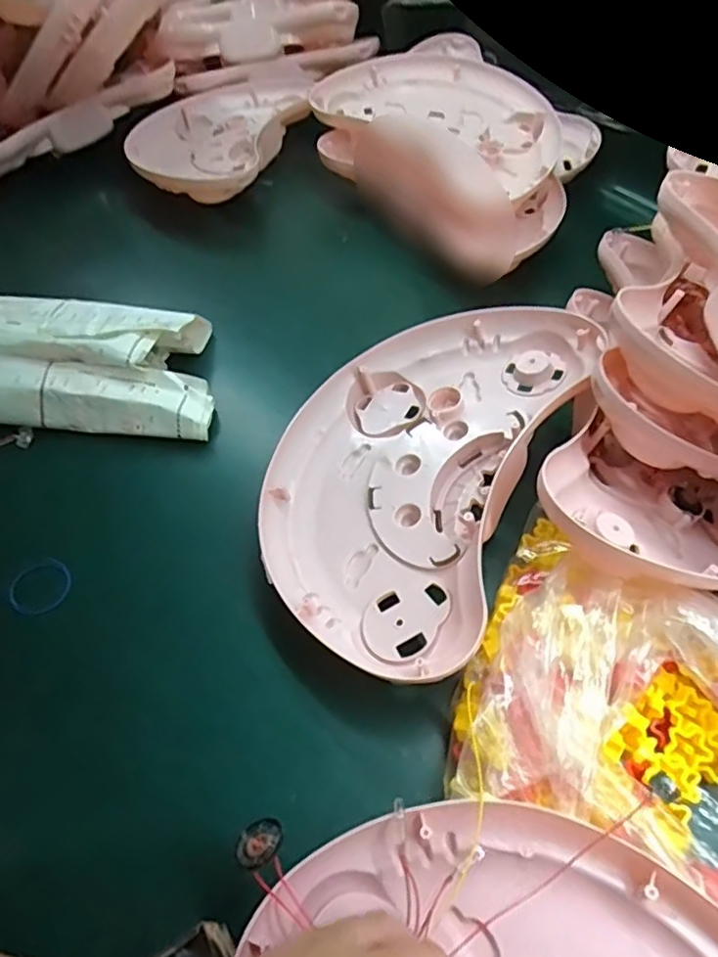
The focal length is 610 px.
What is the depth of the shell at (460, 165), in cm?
81.0
